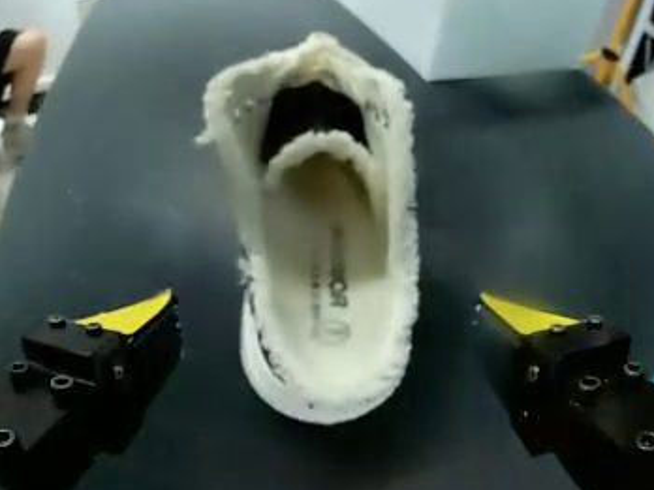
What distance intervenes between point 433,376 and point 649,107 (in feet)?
7.878

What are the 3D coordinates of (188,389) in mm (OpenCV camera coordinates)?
(-65, 72, 176)

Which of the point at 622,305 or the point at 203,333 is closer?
the point at 203,333

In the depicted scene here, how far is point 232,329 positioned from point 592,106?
46.3cm

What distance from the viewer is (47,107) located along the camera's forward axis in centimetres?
28.9

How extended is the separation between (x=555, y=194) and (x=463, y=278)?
0.129 metres

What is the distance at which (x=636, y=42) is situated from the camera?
59.24 inches

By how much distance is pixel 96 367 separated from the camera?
0.226 feet

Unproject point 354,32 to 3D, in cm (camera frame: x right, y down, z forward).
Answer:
(3.3, -24.9, 42.3)

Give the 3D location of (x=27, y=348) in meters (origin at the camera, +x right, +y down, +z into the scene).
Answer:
(-0.066, 0.027, 0.069)

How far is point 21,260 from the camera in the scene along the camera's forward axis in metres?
0.198

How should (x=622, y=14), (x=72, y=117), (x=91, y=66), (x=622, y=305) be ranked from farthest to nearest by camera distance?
(x=622, y=14) > (x=91, y=66) > (x=72, y=117) > (x=622, y=305)

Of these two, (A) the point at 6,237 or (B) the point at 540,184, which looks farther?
(B) the point at 540,184

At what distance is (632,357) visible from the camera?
19.7 cm

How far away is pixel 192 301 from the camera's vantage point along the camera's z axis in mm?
204

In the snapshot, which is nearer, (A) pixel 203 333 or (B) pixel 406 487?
(B) pixel 406 487

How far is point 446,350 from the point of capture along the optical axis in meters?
0.201

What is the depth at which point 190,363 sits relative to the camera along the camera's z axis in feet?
0.603

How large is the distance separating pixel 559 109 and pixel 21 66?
1.441m

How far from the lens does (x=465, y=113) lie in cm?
33.7

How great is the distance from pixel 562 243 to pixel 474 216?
0.072 meters

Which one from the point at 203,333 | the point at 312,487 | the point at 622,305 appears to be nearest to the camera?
the point at 312,487

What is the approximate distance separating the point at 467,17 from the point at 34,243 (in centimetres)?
40.7
